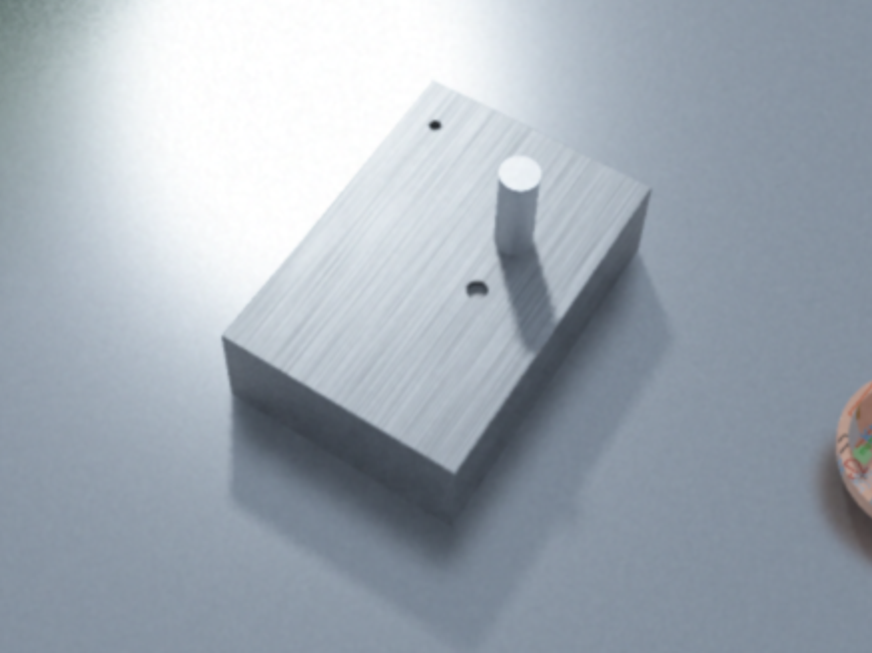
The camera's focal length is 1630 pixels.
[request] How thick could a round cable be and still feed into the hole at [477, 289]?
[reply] about 0.009 meters
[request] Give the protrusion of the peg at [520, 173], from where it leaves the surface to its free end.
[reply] about 0.046 meters
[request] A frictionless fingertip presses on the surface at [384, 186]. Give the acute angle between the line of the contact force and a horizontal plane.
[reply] about 90°
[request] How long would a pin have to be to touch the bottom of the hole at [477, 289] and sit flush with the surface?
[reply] about 0.004 meters
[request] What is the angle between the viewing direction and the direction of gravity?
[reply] about 31°
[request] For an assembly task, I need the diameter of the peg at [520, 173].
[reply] about 0.016 meters
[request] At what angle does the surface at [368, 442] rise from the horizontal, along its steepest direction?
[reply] about 90°
